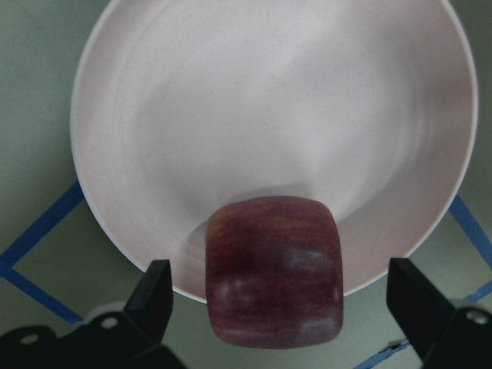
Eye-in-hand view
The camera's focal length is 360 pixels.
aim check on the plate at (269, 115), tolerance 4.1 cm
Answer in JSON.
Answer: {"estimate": false}
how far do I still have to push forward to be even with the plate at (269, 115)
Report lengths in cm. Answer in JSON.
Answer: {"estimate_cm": 5.0}
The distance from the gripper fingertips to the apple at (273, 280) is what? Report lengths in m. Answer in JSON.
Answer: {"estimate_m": 0.009}
